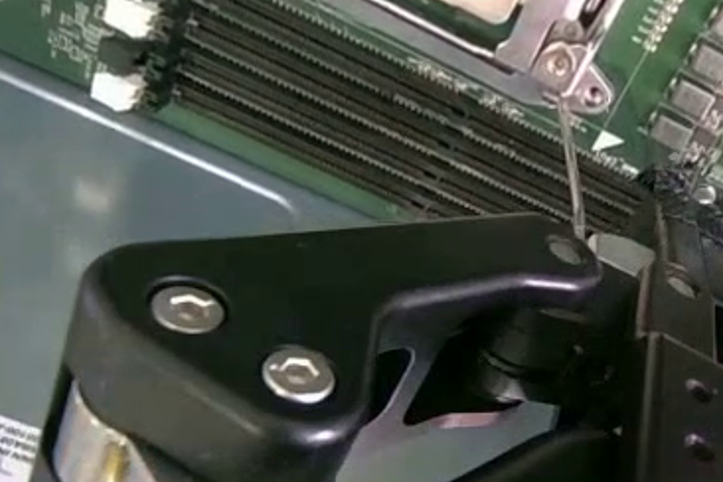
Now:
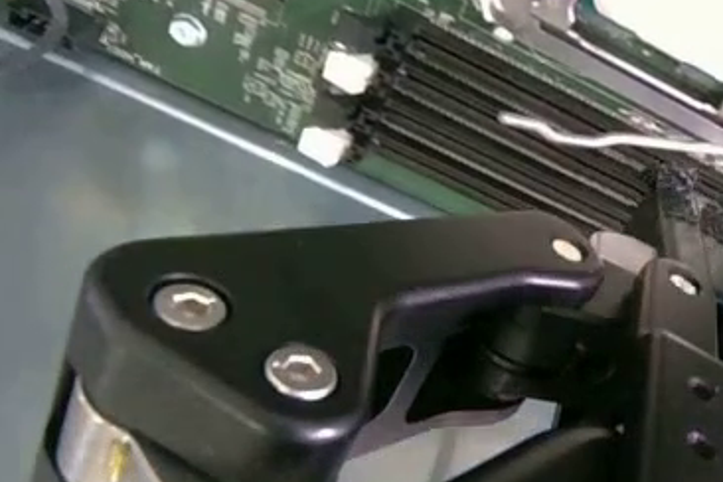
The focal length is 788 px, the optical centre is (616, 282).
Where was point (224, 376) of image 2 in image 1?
on the gripper
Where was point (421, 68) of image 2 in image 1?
[212, 18]
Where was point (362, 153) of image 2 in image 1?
[158, 101]
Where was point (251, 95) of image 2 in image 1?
[57, 50]
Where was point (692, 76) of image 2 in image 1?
[468, 21]
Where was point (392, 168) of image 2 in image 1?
[197, 120]
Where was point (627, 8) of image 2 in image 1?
out of view
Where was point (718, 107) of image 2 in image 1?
[494, 51]
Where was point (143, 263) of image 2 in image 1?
on the gripper
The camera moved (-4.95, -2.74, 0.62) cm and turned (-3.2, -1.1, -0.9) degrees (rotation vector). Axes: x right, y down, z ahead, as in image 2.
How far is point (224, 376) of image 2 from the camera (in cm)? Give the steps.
In image 1: it moves with the camera, so can't triangulate
Estimated depth ≈ 6.8 cm
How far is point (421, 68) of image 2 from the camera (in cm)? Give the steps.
In image 1: (212, 18)
Lens distortion: small
Corrected for the turn = (212, 18) rotated by (3.2, 1.1, 0.9) degrees = (227, -35)
Parallax in x = 227 - 421 = -194 px
Pixels from centre = 227 - 616 = -389 px
Depth = (focal length * move right - pixels from centre * move ahead) / parallax = (788 * (-4.95) - (-389) * 0.62) / (-194) = (-3900.6 - (-241.18)) / (-194) = -3659.42 / (-194) = 18.9 cm
